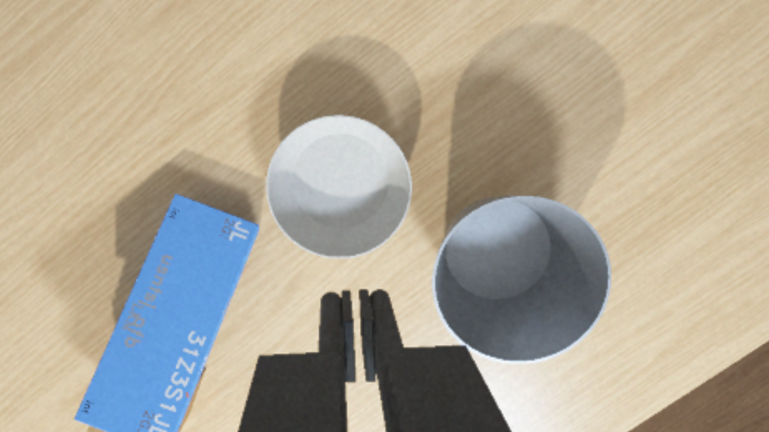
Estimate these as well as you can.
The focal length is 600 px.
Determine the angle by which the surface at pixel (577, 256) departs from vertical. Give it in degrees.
13
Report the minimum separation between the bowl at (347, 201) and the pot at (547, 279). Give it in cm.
3
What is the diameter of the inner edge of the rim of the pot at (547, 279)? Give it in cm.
10
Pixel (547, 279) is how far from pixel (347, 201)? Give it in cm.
15
